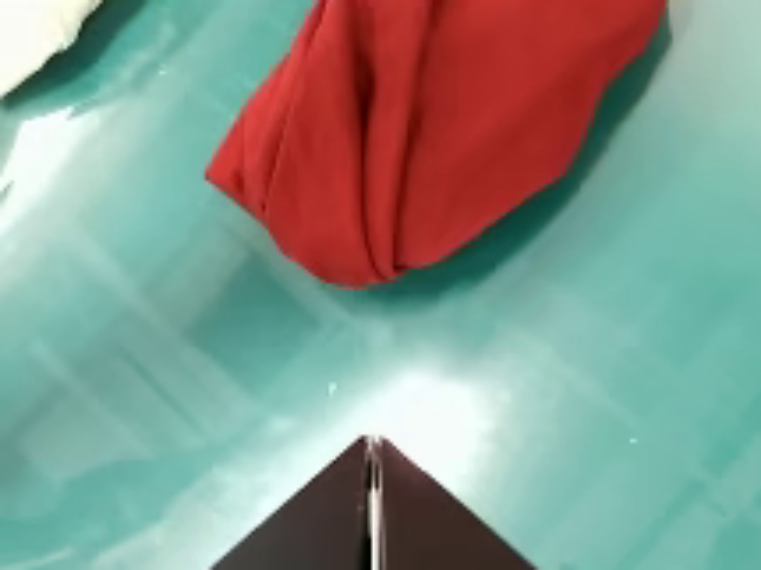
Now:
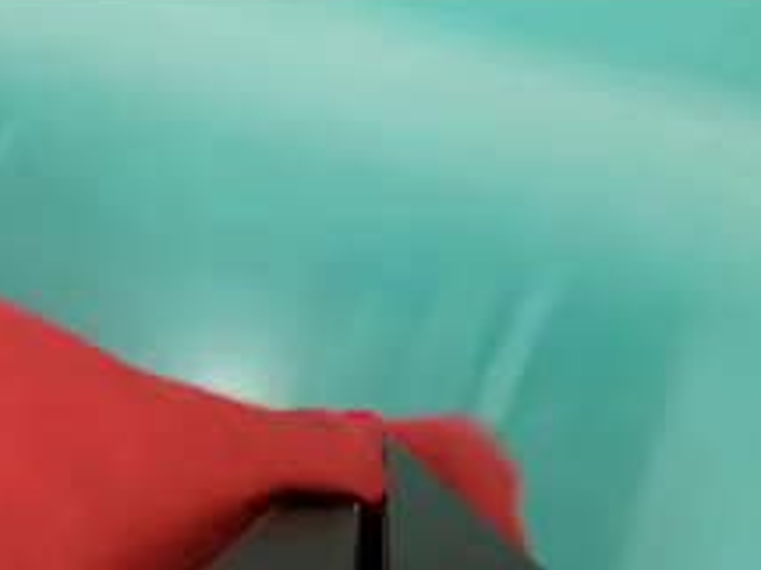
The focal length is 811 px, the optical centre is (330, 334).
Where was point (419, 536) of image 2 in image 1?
on the gripper
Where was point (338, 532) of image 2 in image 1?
on the gripper
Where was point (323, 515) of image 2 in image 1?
on the gripper
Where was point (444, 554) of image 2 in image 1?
on the gripper
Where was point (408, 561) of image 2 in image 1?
on the gripper
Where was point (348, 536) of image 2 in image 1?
on the gripper
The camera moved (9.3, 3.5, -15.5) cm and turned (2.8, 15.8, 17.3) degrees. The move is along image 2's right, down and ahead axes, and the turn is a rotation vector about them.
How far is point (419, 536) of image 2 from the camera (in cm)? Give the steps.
Same point in image 1: it moves with the camera, so can't triangulate
Depth by eye ≈ 11.9 cm
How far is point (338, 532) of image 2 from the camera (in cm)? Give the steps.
Same point in image 1: it moves with the camera, so can't triangulate
Depth by eye ≈ 12.2 cm
